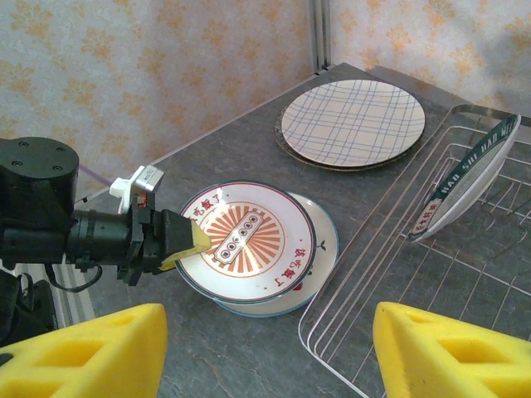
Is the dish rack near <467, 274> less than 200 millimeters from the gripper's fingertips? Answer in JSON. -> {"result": false}
